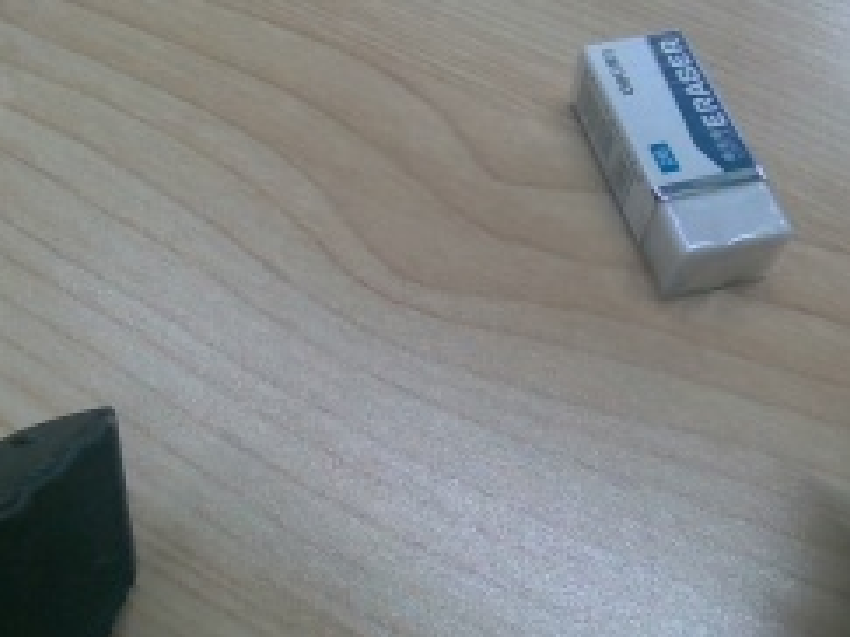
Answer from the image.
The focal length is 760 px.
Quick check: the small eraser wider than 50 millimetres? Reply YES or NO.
NO
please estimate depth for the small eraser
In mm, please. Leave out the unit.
111
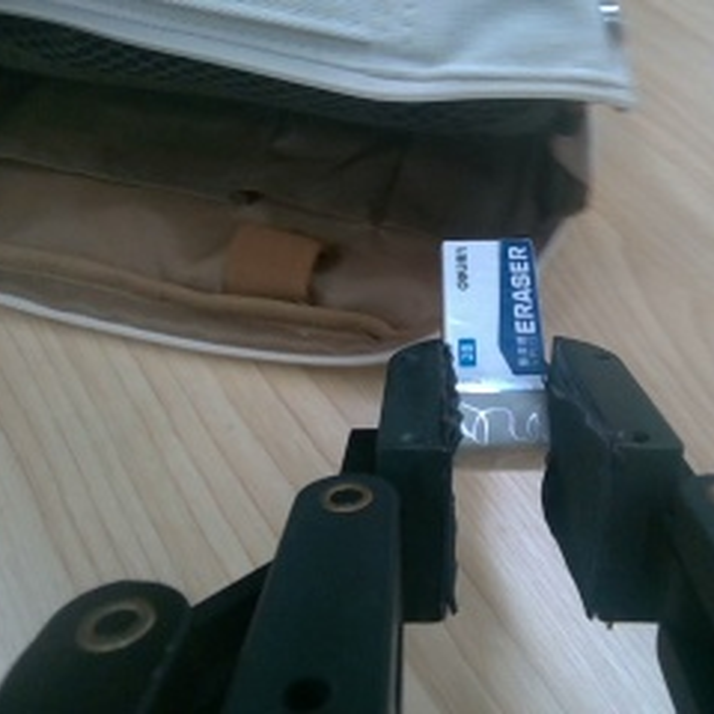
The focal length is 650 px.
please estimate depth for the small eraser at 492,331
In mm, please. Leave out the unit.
99
